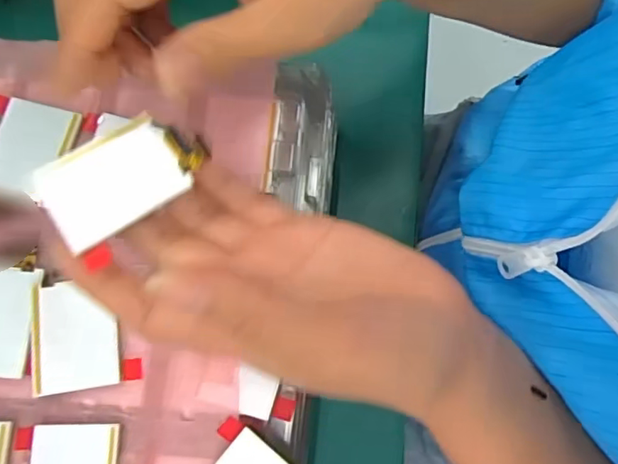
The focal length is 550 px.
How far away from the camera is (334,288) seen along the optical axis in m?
0.205

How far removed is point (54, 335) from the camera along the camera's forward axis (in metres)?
0.256

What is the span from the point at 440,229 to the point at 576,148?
0.178 metres

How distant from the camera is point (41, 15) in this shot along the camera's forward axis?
1.284ft

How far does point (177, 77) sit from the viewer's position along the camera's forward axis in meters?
0.176

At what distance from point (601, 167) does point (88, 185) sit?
194 mm

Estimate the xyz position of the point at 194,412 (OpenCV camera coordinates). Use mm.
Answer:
(-48, 77, 249)

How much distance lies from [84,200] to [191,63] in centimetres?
6.9

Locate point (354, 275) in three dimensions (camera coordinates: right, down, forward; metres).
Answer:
(0.018, 0.016, 0.208)

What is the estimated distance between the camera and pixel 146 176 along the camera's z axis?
212 mm

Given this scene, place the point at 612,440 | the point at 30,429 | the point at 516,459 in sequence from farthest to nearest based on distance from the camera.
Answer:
the point at 30,429
the point at 516,459
the point at 612,440

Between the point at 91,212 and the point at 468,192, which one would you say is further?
the point at 468,192

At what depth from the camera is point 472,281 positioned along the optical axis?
0.864 feet

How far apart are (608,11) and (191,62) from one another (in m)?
0.233

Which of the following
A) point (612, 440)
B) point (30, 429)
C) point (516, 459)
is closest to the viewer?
point (612, 440)

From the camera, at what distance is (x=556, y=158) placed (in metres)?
0.228

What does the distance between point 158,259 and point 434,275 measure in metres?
0.104

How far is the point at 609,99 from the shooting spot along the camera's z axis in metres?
0.211

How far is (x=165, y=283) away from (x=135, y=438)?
8.3 cm

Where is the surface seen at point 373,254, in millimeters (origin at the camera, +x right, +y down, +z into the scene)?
(26, 9, 215)

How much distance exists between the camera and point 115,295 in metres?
0.207

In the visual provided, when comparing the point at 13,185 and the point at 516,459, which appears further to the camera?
the point at 13,185
